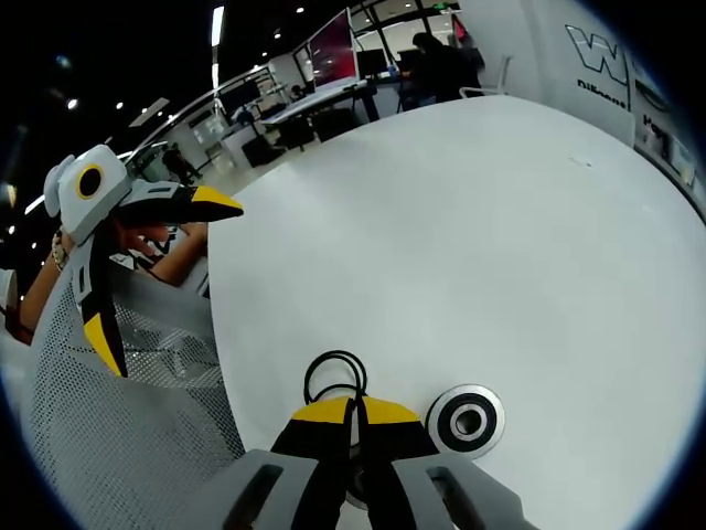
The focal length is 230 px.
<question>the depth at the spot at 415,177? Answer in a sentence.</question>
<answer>The distance between the lens and the spot at 415,177 is 10.5 in.</answer>
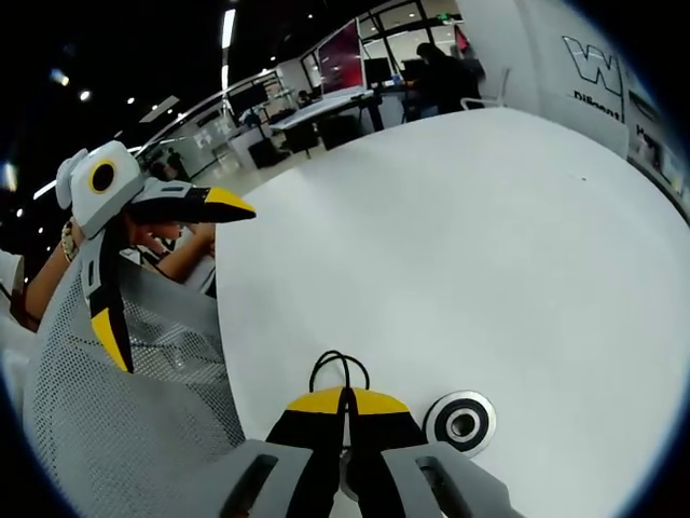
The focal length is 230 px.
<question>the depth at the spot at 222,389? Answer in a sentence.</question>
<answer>The distance between the lens and the spot at 222,389 is 6.8 in.</answer>
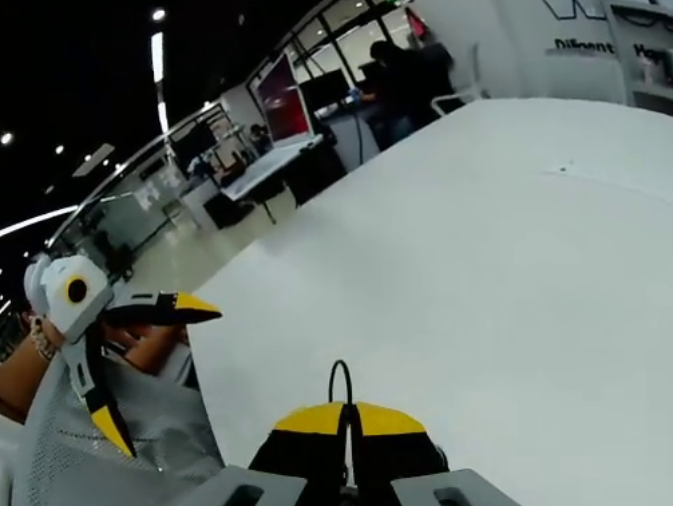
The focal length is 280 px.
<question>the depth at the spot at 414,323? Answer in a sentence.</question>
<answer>The distance between the lens and the spot at 414,323 is 9.9 in.</answer>
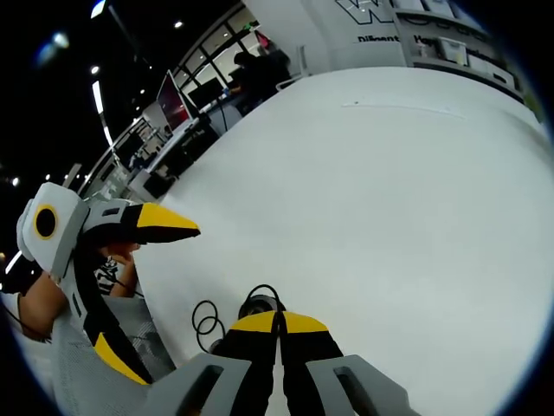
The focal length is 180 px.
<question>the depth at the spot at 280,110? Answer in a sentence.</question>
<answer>The distance between the lens and the spot at 280,110 is 20.0 in.</answer>
